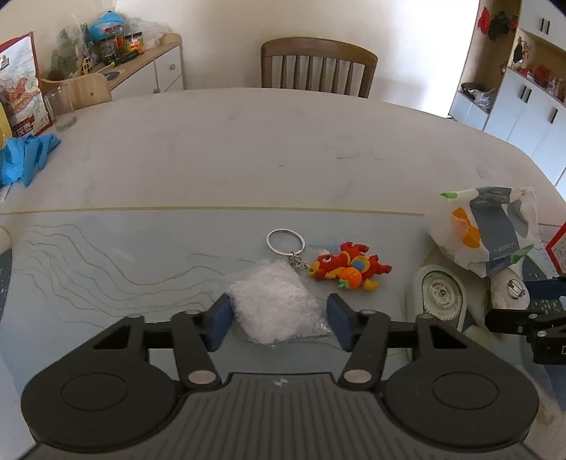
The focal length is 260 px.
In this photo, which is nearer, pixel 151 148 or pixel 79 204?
pixel 79 204

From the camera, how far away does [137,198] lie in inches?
9.03

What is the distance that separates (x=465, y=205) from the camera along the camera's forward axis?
0.160 metres

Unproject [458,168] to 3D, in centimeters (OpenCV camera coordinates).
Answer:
(25.4, -9.5, 30.8)

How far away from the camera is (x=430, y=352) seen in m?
0.064

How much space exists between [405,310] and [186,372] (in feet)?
0.527

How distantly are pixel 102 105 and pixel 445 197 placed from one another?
0.579 metres

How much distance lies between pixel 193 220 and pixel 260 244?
6.2 cm

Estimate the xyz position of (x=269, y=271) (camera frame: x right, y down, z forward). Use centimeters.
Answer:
(-0.7, 2.3, 16.9)

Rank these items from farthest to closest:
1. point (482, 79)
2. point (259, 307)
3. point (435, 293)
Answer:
point (482, 79) > point (435, 293) > point (259, 307)

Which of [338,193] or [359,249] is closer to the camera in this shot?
[359,249]

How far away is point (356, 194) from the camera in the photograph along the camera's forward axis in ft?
0.819

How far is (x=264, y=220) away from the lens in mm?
220

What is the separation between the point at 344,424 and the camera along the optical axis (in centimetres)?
4.3

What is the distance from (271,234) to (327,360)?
10.6 centimetres

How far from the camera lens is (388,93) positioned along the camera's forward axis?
102.7 cm

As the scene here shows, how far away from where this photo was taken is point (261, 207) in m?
0.229

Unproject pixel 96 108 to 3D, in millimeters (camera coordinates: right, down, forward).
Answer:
(-369, -255, 391)

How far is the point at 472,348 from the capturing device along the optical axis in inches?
2.37

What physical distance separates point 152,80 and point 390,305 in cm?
82.4

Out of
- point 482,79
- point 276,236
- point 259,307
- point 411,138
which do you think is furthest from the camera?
point 482,79

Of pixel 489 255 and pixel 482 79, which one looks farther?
pixel 482 79

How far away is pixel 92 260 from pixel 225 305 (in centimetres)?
14.0
